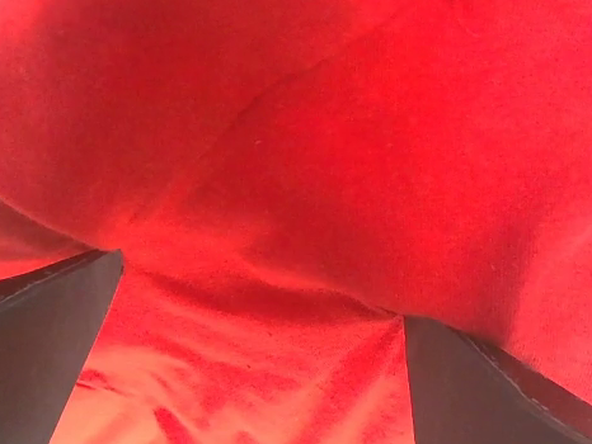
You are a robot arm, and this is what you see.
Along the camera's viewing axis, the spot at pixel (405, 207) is 115 millimetres out.
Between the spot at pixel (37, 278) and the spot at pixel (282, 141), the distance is 61 millimetres.
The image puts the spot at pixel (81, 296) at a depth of 119 millimetres.
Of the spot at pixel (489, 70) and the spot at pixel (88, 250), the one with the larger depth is the spot at pixel (88, 250).
